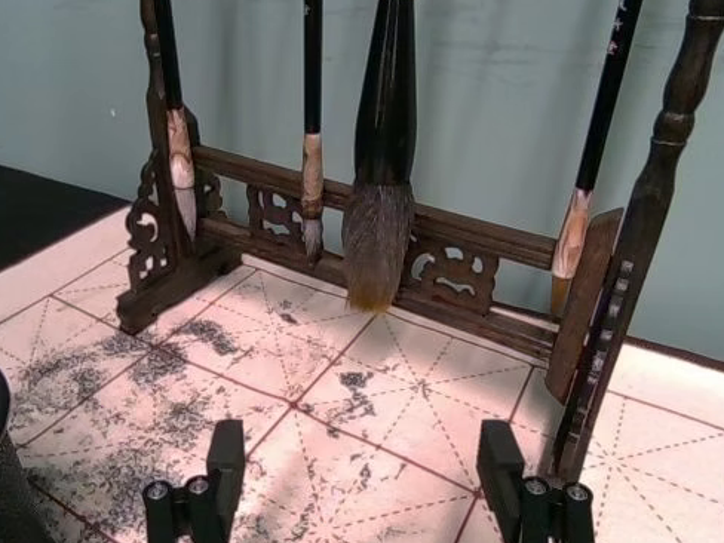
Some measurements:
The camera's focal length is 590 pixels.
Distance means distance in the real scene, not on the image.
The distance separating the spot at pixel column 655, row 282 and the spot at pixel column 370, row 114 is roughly 22.4 cm.
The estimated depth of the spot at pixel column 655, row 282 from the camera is 35.9 cm.
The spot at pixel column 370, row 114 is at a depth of 23.5 cm.
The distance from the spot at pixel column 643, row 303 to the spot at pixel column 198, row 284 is 28.6 cm.
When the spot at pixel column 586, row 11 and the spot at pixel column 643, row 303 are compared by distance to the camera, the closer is the spot at pixel column 586, row 11.
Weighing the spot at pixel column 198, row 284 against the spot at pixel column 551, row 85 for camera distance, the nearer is the spot at pixel column 551, row 85.
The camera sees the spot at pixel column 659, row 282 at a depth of 35.8 cm.
